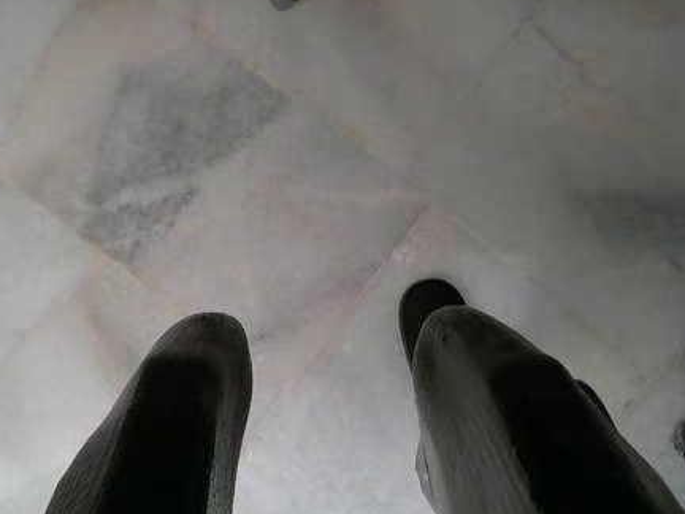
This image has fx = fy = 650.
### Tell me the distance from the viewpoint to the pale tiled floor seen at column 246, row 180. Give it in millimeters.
680 mm

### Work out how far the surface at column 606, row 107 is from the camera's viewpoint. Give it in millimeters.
662 mm

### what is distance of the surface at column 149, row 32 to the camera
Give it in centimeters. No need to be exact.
69 cm

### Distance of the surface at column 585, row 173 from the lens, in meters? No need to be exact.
0.66 m

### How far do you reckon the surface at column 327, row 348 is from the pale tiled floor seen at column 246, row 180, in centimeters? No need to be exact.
20 cm

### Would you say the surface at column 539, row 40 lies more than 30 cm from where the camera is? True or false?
true

